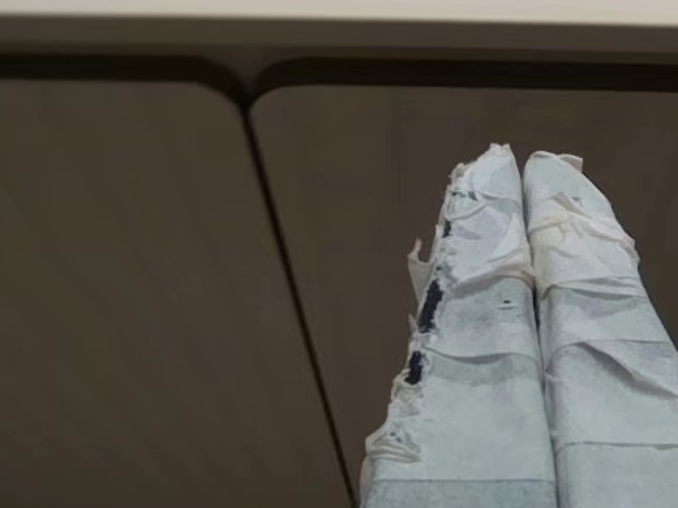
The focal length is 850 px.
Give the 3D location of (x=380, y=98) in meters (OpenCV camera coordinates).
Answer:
(0.018, -0.065, 0.352)

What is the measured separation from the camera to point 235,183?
0.412 m

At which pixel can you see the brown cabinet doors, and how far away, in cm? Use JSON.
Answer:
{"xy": [7, 275], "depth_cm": 51.4}

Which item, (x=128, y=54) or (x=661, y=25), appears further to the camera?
(x=128, y=54)

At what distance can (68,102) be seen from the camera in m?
0.376

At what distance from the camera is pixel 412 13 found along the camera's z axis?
1.046 ft

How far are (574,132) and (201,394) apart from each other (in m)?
0.402

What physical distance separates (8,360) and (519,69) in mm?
446

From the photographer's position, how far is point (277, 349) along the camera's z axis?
0.583 meters

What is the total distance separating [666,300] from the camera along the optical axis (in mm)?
482

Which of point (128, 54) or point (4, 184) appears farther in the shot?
point (4, 184)

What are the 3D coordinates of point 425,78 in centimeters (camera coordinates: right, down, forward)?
(3.6, -7.2, 34.4)

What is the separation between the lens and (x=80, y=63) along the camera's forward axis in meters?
0.365

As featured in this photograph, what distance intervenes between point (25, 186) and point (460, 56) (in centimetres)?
22.5

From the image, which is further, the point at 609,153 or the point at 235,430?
the point at 235,430

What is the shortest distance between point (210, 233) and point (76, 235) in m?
0.073

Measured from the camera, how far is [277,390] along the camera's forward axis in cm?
64.7

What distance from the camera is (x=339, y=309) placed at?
0.518 metres
